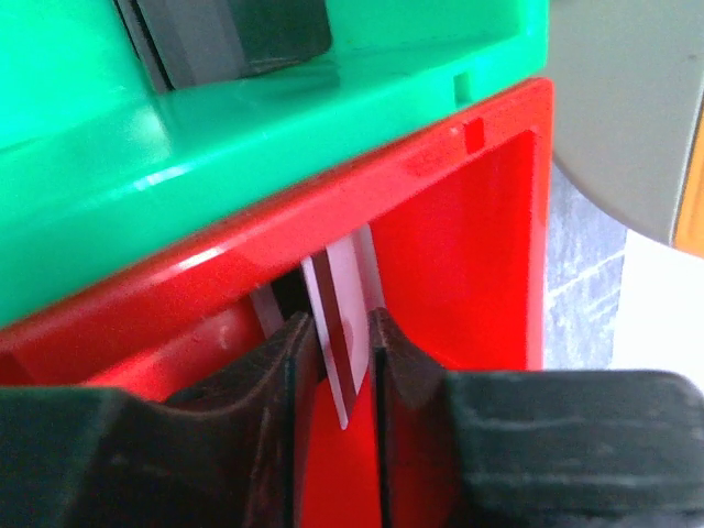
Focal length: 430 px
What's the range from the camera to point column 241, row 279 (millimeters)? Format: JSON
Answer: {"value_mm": 62}
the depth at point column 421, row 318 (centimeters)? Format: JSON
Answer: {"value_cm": 18.2}
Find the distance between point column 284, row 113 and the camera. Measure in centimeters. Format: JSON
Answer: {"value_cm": 7.0}
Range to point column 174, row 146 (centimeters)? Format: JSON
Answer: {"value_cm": 6.3}
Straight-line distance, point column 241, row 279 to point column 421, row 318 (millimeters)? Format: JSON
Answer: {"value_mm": 129}
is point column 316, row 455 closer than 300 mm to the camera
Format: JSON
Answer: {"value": true}
